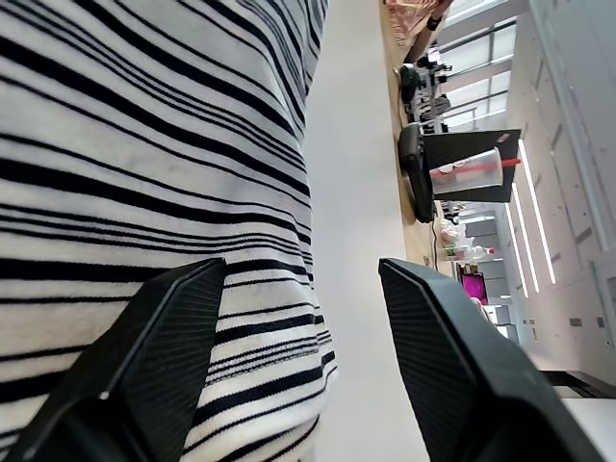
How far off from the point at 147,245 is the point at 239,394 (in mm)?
60

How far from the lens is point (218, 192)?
0.387 ft

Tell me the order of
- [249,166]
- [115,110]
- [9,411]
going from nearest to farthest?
[9,411] → [115,110] → [249,166]

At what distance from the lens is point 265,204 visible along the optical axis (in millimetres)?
136

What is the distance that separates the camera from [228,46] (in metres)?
0.124

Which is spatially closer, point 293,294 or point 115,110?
point 115,110

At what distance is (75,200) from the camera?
8.1cm

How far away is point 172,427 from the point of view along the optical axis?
0.227 feet

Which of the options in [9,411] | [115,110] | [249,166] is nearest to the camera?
[9,411]

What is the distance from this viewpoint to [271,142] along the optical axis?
0.143m

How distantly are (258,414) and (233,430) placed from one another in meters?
0.011

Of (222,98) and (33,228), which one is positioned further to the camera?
(222,98)

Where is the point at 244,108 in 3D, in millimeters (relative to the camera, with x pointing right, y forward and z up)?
(-27, 130, 62)

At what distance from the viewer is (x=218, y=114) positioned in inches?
4.76

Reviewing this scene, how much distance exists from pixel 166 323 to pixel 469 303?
6.7cm

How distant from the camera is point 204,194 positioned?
11.3 centimetres

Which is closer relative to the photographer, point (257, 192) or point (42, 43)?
point (42, 43)

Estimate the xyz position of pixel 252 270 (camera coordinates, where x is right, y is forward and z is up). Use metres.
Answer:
(-0.022, 0.123, -0.009)

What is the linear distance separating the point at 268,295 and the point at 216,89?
89 millimetres

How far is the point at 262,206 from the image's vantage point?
135 mm

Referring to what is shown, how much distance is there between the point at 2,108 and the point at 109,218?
35mm

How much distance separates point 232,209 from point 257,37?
8.2 centimetres

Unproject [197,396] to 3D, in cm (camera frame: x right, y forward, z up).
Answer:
(-3.1, 8.3, -4.2)
